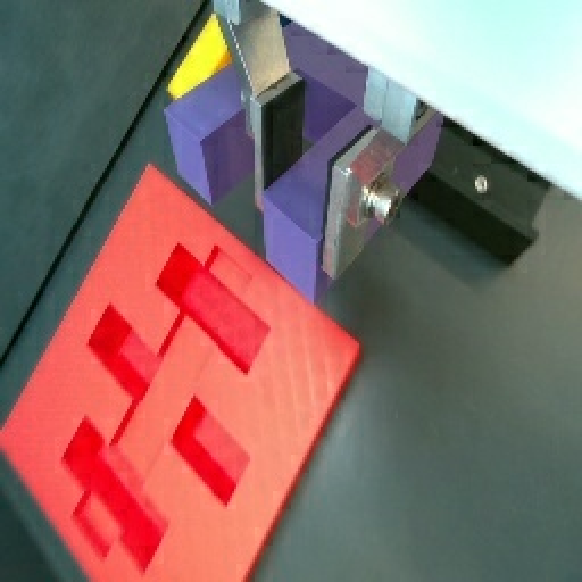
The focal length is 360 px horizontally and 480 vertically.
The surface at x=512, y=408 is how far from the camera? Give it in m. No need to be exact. 0.28 metres
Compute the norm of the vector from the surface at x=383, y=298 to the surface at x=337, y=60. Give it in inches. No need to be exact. 7 inches
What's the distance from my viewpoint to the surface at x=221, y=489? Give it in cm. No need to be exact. 28 centimetres
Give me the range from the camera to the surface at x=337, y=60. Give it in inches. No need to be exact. 8 inches
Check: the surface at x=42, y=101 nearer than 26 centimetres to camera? No
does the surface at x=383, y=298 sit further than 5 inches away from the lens Yes
